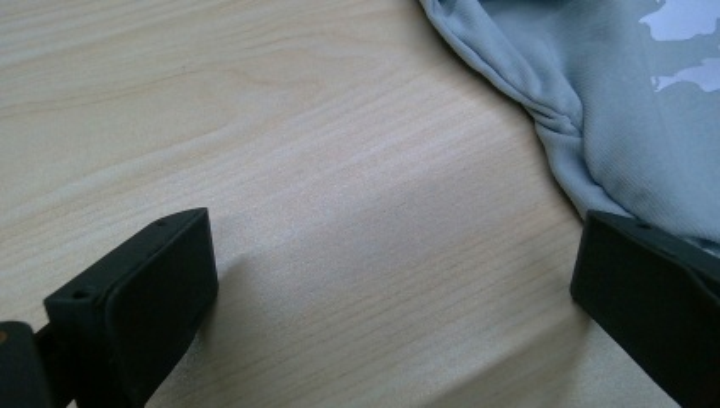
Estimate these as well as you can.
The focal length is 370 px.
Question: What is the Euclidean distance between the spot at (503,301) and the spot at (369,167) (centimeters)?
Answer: 5.3 centimeters.

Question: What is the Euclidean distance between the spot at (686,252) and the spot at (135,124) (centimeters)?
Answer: 14.6 centimeters.

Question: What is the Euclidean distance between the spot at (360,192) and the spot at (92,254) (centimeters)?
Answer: 7.6 centimeters.

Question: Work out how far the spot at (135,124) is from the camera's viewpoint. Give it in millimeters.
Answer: 119 millimeters.

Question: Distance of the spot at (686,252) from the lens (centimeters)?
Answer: 6.3 centimeters.

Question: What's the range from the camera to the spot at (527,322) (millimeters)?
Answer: 92 millimeters.

